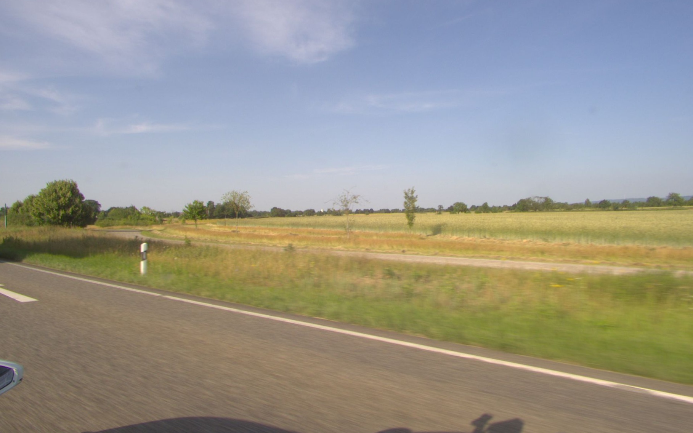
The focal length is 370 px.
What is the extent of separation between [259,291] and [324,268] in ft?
14.7

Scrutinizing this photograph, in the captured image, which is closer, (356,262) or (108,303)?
(108,303)

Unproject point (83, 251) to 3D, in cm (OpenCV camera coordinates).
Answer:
(-1268, 163, 1832)

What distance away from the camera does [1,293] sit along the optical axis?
323 inches

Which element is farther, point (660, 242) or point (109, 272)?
point (660, 242)

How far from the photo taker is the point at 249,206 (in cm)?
3752

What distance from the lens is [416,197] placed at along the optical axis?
3652 cm

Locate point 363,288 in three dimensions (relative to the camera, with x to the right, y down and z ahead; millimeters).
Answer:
(413, 1636, 8824)

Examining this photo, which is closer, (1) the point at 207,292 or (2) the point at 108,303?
(2) the point at 108,303

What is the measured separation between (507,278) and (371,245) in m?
15.6

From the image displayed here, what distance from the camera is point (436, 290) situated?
9.35 m

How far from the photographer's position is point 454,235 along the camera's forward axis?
37.3 metres

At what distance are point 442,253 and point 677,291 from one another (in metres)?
13.8

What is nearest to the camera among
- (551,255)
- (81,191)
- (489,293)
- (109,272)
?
(489,293)

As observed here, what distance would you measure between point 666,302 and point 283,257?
34.9ft

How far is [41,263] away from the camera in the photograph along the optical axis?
45.7ft

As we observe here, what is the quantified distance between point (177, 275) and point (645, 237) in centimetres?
2816

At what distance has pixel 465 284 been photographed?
30.4 ft

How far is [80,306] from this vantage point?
22.8 feet

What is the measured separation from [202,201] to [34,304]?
154ft

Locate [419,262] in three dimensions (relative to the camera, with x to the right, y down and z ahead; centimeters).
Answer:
(303, 186, 1552)

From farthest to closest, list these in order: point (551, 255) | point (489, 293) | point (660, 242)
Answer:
point (660, 242) > point (551, 255) > point (489, 293)

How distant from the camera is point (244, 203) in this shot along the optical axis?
3716 cm
